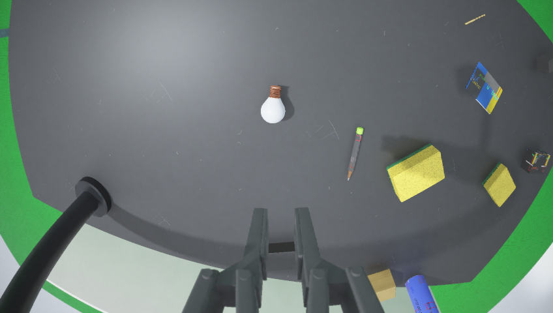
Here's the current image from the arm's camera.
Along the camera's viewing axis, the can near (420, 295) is 43.2 cm out.
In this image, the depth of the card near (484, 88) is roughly 28.3 cm.
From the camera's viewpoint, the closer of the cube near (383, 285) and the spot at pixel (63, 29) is the spot at pixel (63, 29).
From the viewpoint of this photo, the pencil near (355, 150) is 33.2 cm away.
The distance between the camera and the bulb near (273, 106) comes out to 28.7 cm.
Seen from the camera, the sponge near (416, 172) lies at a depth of 31.8 cm.
